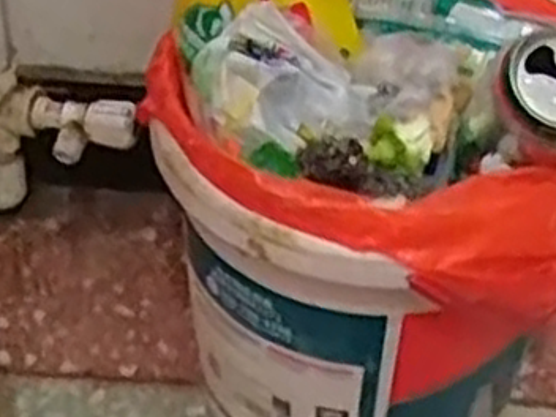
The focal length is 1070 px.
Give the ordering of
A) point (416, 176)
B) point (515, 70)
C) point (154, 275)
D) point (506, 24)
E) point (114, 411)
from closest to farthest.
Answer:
point (515, 70), point (416, 176), point (506, 24), point (114, 411), point (154, 275)

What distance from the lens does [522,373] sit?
786 millimetres

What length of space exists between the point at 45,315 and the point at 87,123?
14.7cm

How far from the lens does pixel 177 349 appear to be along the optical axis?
796mm

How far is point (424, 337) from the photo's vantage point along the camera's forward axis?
1.940 feet

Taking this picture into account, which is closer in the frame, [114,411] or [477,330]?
[477,330]

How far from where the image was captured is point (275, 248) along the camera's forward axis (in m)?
0.54

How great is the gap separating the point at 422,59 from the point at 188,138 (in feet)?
0.51

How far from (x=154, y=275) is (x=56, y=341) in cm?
9.3

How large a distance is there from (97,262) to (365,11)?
0.31 m

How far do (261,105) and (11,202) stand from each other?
0.34m

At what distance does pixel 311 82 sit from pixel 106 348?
0.940 ft

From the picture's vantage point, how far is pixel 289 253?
1.778ft

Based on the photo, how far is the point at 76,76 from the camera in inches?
33.62

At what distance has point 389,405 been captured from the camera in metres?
0.64

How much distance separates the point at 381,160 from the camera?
1.935 feet

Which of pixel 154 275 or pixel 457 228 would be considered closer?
pixel 457 228

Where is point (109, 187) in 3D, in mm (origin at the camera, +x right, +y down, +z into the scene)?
(-142, -18, 924)

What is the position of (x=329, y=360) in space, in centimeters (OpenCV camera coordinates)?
(2.9, 8.6, 61.3)

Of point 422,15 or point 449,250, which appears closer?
point 449,250

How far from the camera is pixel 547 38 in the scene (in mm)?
524

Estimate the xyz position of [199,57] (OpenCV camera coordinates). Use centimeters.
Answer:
(-4.6, -9.0, 64.0)

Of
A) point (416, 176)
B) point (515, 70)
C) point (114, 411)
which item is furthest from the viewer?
point (114, 411)
